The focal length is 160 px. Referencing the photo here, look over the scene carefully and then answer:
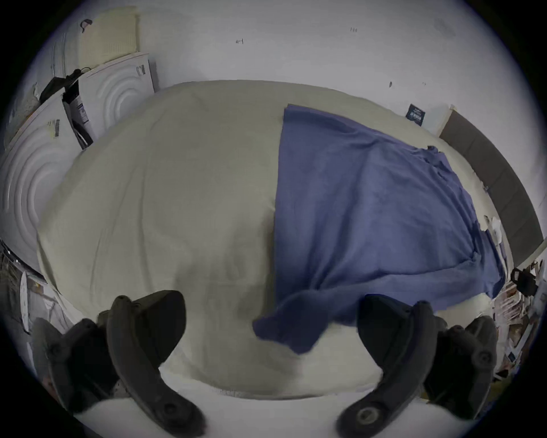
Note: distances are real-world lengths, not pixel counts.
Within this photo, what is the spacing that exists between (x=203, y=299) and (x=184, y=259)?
0.044 m

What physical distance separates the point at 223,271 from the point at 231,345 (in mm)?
67

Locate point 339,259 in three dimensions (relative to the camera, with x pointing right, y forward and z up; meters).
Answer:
(0.064, 0.148, -0.039)

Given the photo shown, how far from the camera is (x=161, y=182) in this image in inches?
7.47

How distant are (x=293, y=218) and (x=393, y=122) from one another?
74.1 cm

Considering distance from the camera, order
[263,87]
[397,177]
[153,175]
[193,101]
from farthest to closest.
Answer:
[263,87], [193,101], [397,177], [153,175]

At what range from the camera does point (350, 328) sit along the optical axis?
0.119 meters

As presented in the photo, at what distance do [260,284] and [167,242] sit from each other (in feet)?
0.348

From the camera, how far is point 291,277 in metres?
0.138

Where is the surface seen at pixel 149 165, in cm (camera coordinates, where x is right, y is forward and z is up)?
(-21.1, 21.0, 9.2)

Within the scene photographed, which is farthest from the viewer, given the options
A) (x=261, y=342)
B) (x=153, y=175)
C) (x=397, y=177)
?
(x=397, y=177)

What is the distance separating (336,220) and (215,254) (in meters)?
0.134

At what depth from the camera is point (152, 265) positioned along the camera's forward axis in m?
0.130

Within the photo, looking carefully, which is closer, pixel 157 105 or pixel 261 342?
pixel 261 342

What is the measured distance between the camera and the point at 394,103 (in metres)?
0.717

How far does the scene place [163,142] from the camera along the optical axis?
0.812ft

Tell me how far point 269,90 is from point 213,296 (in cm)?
67.8

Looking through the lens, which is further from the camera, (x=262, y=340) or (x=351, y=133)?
(x=351, y=133)

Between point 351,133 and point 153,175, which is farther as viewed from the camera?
point 351,133

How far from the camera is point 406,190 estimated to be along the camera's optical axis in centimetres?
21.6

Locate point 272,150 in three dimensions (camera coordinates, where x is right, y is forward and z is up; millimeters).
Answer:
(-3, 238, 109)

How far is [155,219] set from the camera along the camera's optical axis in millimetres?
158

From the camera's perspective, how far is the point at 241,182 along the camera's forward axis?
195mm
